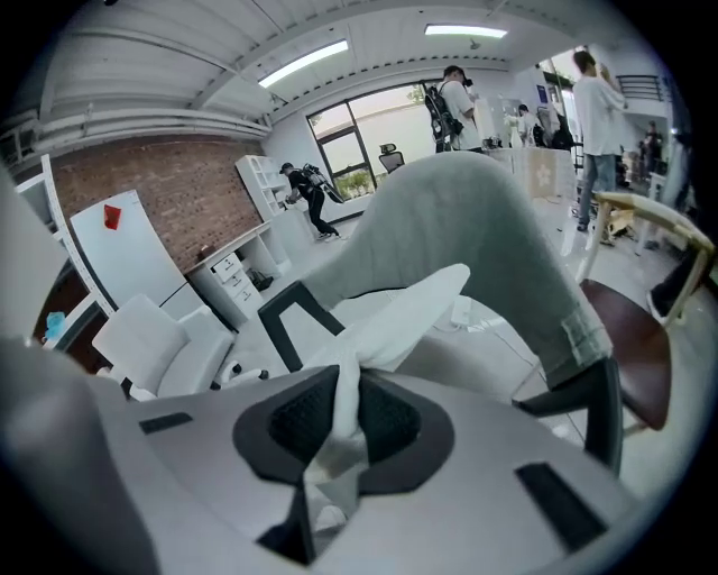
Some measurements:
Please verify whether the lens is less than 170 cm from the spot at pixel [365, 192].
Nope
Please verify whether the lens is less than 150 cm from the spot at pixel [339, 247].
Nope
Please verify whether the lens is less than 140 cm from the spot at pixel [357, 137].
Nope
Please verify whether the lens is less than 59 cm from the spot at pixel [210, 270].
Nope
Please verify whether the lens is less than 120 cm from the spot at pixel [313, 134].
Nope
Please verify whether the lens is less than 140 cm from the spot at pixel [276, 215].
Nope
